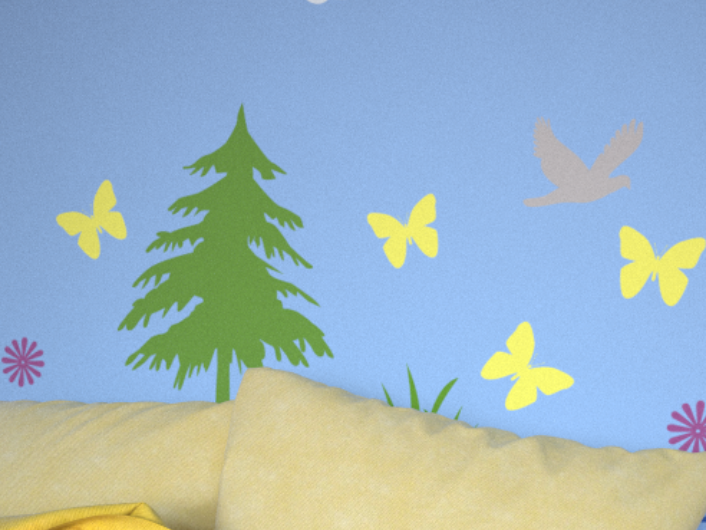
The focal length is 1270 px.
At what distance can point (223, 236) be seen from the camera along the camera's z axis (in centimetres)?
185

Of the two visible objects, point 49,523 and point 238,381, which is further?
point 238,381

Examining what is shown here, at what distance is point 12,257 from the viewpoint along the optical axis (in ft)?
6.56

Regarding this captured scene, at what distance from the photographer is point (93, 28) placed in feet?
6.50

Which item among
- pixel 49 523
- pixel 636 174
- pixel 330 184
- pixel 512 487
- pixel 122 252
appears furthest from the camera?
pixel 122 252

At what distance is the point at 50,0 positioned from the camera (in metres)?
2.02

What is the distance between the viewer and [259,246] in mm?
1827

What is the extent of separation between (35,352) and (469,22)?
32.1 inches

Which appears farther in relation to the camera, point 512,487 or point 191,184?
point 191,184

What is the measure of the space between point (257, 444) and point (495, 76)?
0.60 m

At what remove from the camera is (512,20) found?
171cm

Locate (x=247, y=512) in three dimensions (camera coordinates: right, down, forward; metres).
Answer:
(-0.12, 0.27, 1.39)

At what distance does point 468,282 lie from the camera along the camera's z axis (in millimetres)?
1691

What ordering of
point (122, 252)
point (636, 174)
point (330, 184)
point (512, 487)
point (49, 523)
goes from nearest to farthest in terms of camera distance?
point (49, 523), point (512, 487), point (636, 174), point (330, 184), point (122, 252)

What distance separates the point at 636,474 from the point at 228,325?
0.68 m

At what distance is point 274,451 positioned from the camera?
1432 millimetres

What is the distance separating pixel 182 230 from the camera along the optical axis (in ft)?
6.17

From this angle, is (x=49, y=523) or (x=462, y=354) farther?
(x=462, y=354)

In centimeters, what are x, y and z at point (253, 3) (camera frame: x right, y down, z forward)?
(-14, -36, 187)

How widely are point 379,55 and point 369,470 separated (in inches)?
25.7

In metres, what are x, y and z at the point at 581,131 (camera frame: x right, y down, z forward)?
(0.30, -0.17, 1.65)

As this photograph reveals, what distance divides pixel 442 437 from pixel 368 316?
1.23 ft

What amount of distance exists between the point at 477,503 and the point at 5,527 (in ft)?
1.56
